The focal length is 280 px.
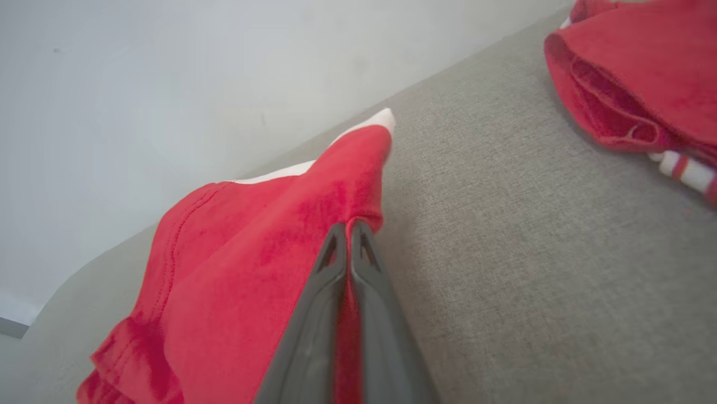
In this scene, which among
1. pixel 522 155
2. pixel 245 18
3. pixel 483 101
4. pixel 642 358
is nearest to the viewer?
pixel 642 358

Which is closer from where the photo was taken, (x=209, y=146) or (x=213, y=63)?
(x=213, y=63)

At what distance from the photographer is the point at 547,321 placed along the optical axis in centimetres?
10.1

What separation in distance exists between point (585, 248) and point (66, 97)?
61.0cm

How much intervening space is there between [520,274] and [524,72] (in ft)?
0.49

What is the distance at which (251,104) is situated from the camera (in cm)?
41.9

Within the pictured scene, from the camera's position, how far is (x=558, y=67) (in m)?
0.15

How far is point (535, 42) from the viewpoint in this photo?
208mm

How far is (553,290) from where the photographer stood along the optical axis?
10.6 cm

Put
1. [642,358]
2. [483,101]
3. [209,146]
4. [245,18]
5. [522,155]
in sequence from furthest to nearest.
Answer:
[209,146], [245,18], [483,101], [522,155], [642,358]

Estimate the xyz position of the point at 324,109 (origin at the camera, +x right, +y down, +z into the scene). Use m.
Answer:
(-0.051, -0.146, 0.432)

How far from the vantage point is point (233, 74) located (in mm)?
385

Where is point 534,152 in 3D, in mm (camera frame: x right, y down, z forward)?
(95, -26, 146)

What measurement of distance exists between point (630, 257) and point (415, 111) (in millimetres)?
156

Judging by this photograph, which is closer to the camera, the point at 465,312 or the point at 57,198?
the point at 465,312

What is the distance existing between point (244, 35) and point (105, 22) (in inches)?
6.66

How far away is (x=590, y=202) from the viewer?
4.70 inches

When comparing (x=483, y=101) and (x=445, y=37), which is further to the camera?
(x=445, y=37)

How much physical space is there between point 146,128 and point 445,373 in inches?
20.67

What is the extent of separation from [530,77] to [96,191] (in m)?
0.70

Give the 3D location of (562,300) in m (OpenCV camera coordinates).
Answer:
(0.079, 0.038, 0.103)

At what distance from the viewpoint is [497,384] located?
97 mm

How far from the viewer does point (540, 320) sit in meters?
0.10
